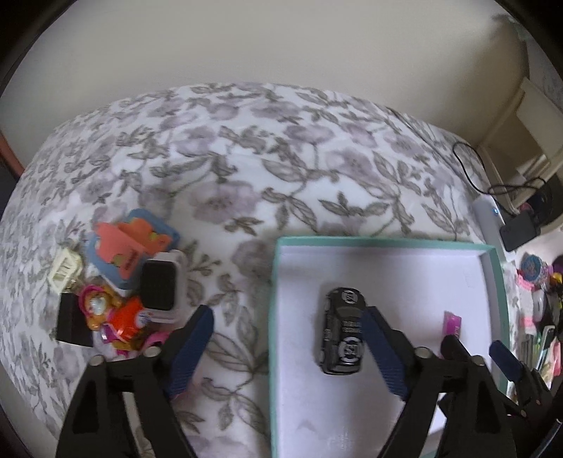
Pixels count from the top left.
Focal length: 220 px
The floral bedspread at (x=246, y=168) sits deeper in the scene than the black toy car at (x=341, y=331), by 8.7 centimeters.
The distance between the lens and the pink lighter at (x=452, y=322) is 17.0 centimeters.
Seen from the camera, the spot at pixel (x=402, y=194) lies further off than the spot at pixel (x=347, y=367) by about 10.1 centimeters.
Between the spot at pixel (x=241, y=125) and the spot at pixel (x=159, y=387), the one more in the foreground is the spot at pixel (x=159, y=387).
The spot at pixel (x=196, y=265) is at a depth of 18.8 centimeters.
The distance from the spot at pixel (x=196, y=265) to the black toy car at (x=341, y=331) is 13.8 centimeters.
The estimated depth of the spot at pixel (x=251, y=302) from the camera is 18.0 centimeters.
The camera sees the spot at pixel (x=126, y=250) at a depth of 14.1 centimeters.
